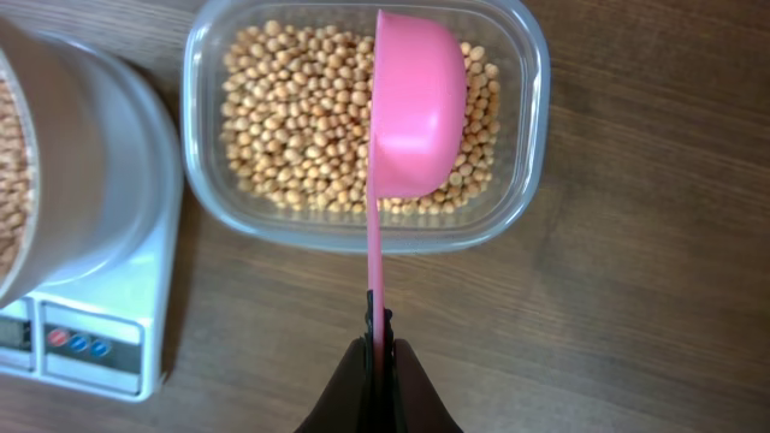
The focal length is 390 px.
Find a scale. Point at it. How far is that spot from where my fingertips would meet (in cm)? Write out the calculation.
Where the fingertips would meet: pixel (380, 359), depth ≈ 9.5 cm
Scale: pixel (81, 328), depth ≈ 24.6 cm
Forward = object depth - fingertip depth = 24.6 - 9.5 = 15.1 cm
Right of the fingertips ≈ -19.0 cm
Down from the fingertips ≈ 3.7 cm
Total distance = √(forward² + right² + down²) = √(15.1² + (-19.0)² + 3.7²) = 24.5 cm
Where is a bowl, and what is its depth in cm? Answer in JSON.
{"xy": [493, 23], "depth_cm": 17.7}
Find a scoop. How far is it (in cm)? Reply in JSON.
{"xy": [418, 95], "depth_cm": 12.9}
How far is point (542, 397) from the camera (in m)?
0.259
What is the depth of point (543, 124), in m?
0.172
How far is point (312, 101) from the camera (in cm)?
19.5
